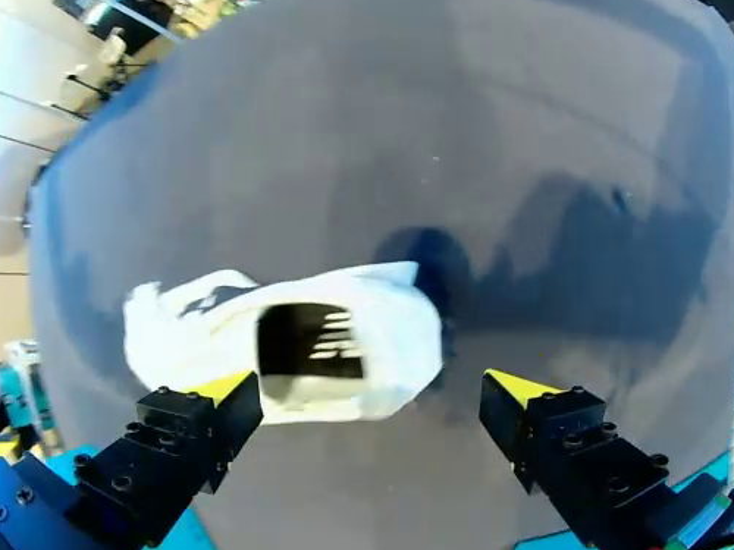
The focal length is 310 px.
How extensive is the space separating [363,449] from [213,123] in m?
0.340

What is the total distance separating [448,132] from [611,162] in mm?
139

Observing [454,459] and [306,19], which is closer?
[454,459]

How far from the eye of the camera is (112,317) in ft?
1.037

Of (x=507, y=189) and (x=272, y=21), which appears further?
(x=272, y=21)

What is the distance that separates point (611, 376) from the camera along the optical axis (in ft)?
0.590

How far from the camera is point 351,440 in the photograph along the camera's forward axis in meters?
0.233

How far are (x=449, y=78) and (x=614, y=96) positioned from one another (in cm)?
15.5

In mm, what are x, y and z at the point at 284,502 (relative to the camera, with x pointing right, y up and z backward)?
(-87, -239, -253)

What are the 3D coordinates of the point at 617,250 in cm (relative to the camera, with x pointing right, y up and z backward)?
(19.0, 1.6, -18.0)

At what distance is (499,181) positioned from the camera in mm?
203

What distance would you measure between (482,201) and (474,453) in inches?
7.70

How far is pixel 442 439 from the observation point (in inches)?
8.43

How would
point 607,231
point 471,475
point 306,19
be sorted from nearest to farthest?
point 607,231, point 471,475, point 306,19

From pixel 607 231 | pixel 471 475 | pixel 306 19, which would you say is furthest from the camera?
pixel 306 19

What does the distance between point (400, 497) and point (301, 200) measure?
271mm

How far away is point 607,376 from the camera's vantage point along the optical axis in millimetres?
181

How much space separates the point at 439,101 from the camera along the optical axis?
0.212 meters

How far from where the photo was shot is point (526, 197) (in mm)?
198

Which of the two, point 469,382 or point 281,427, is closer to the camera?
point 469,382

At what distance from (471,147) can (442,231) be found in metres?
0.068

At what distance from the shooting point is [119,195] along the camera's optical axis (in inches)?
12.19

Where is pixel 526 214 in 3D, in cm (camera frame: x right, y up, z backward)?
(11.4, 4.2, -19.9)
